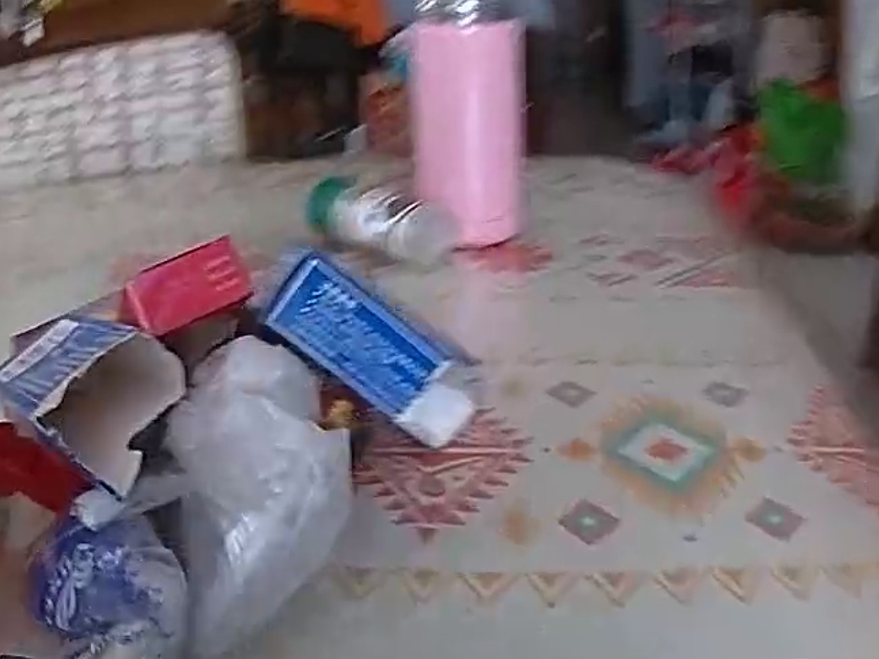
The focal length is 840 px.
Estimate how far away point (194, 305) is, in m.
0.278
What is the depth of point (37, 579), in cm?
23.8
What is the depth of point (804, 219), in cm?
250.9
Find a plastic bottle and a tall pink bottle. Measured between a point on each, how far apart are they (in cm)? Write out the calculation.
Plastic bottle: pixel (383, 218), depth ~ 49.0 cm
Tall pink bottle: pixel (466, 71), depth ~ 46.5 cm
Offset in the image plane ~ 10.0 cm
Depth offset = 49.0 - 46.5 = 2.5 cm
Straight-line distance = sqrt(offset in the image plane**2 + depth offset**2) = sqrt(10.0**2 + 2.5**2) = 10.3 cm
